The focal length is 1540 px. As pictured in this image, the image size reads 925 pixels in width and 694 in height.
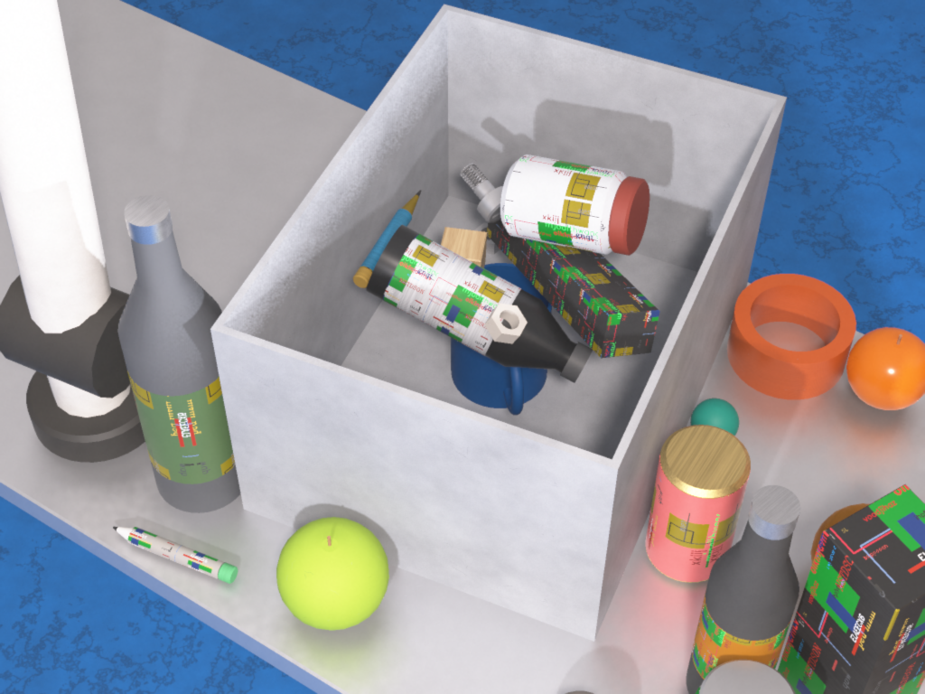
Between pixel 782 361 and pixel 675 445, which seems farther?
pixel 782 361

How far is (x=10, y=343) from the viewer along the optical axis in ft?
3.92

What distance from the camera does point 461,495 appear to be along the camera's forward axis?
3.569 ft

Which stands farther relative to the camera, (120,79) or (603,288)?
(120,79)

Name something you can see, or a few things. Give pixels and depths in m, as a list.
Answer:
- marker [179, 553]: 1.191 m
- jar [574, 205]: 1.184 m

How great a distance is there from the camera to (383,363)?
1.33m

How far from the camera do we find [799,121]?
8.460ft

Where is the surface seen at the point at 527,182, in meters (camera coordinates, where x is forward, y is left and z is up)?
(1.200, -0.051, 0.129)

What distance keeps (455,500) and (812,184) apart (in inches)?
60.72

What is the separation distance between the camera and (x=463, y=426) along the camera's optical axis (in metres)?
1.03

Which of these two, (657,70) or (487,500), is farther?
(657,70)

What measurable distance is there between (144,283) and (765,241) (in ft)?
4.95

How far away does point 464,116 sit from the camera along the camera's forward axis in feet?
4.53

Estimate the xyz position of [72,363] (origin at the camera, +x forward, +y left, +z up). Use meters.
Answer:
(1.175, 0.298, -0.013)

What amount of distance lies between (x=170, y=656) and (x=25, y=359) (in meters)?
0.82

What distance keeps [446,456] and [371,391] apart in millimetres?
71

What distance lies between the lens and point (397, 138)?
128.4 cm

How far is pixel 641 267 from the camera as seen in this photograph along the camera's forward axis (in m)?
1.41
